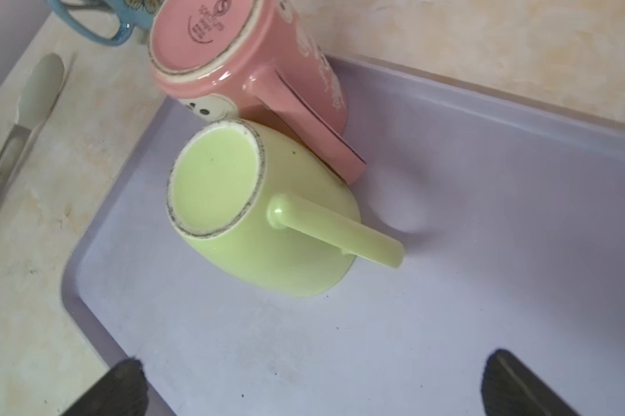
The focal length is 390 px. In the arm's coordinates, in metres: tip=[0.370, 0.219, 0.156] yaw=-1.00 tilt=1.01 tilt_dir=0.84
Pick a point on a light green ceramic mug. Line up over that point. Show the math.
Light green ceramic mug: at (261, 207)
Going straight down, the gripper lands at: (418, 379)
Gap right in the picture ≈ -0.046 m
Gap up in the picture ≈ 0.064 m
Picture right, in the arm's axes = (cos(yaw), sin(yaw)) = (cos(-1.00), sin(-1.00)) = (0.540, -0.841)
Picture up, in the arm's axes = (-sin(yaw), cos(yaw)) = (0.841, 0.540)
Move = gap right × picture right + gap up × picture up = -0.046 × (0.540, -0.841) + 0.064 × (0.841, 0.540) = (0.029, 0.073) m
Target = tip + move = (0.370, 0.219) + (0.029, 0.073) = (0.399, 0.292) m
Length of the move = √(0.029² + 0.073²) = 0.079 m
Already lined up (within 0.02 m)? 0.079 ≥ 0.02, so no
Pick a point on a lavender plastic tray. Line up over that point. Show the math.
Lavender plastic tray: at (315, 408)
Going straight down, the gripper lands at: (418, 379)
Gap right in the picture ≈ -0.061 m
Gap up in the picture ≈ -0.014 m
Picture right, in the arm's axes = (cos(yaw), sin(yaw)) = (cos(-1.00), sin(-1.00)) = (0.540, -0.841)
Picture up, in the arm's axes = (-sin(yaw), cos(yaw)) = (0.841, 0.540)
Move = gap right × picture right + gap up × picture up = -0.061 × (0.540, -0.841) + (-0.014) × (0.841, 0.540) = (-0.045, 0.044) m
Target = tip + move = (0.370, 0.219) + (-0.045, 0.044) = (0.325, 0.263) m
Length of the move = √((-0.045)² + 0.044²) = 0.063 m
Already lined up (within 0.02 m)? 0.063 ≥ 0.02, so no
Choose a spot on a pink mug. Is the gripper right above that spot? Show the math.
Pink mug: at (238, 60)
Going straight down, the gripper lands at: (418, 379)
Gap right in the picture ≈ -0.054 m
Gap up in the picture ≈ 0.132 m
Picture right, in the arm's axes = (cos(yaw), sin(yaw)) = (cos(-1.00), sin(-1.00)) = (0.540, -0.841)
Picture up, in the arm's axes = (-sin(yaw), cos(yaw)) = (0.841, 0.540)
Move = gap right × picture right + gap up × picture up = -0.054 × (0.540, -0.841) + 0.132 × (0.841, 0.540) = (0.082, 0.117) m
Target = tip + move = (0.370, 0.219) + (0.082, 0.117) = (0.452, 0.336) m
Length of the move = √(0.082² + 0.117²) = 0.143 m
Lined up (within 0.02 m)? 0.143 ≥ 0.02, so no
